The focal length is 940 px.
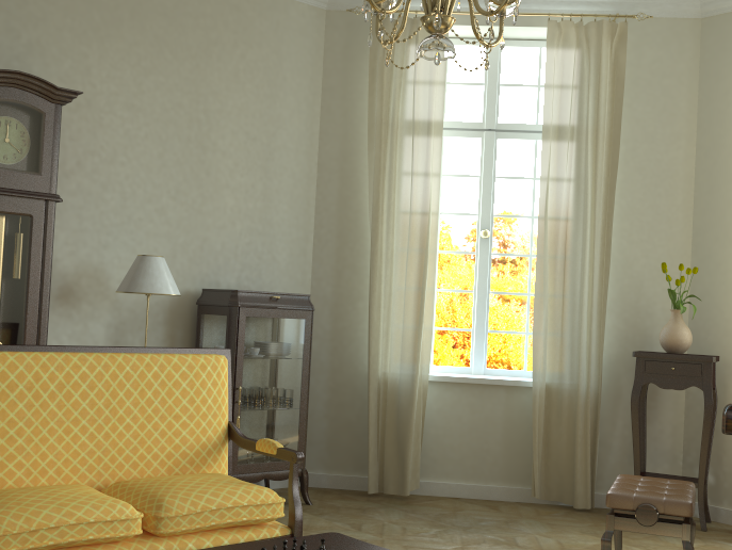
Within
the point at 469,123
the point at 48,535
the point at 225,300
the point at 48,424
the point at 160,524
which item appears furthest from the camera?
the point at 469,123

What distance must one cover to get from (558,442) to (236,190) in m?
2.83

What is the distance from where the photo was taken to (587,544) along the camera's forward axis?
554 cm

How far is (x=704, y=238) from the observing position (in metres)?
6.61

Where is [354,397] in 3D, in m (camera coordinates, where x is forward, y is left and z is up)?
(6.84, 0.09, -0.88)

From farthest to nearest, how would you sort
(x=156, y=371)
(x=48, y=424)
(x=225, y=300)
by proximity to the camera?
1. (x=225, y=300)
2. (x=156, y=371)
3. (x=48, y=424)

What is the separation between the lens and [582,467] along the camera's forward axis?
648 centimetres

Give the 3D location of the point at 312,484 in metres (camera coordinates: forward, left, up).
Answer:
(6.82, 0.39, -1.51)

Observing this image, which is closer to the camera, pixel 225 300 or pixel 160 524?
pixel 160 524

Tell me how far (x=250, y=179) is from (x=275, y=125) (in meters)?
0.45

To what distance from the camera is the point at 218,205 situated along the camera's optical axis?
6398 millimetres

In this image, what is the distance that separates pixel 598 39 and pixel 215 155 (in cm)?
277

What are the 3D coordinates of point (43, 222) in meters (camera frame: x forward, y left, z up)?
(5.11, 1.75, 0.29)

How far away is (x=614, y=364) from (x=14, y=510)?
15.1 feet

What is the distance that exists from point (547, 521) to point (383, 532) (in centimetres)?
120

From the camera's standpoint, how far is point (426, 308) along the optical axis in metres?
6.65

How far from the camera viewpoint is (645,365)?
6292 millimetres

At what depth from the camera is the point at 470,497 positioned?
22.0 ft

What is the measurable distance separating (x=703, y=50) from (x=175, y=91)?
12.1 feet

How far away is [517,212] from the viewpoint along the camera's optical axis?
7110 millimetres

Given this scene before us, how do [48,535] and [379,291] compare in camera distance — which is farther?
[379,291]

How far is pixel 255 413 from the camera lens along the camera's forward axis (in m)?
5.94

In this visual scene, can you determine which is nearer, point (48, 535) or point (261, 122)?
point (48, 535)
